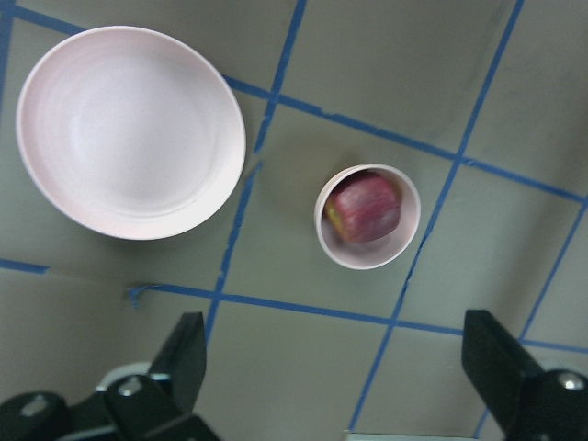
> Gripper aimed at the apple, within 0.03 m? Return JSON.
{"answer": false}
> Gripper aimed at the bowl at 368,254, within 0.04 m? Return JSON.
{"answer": false}
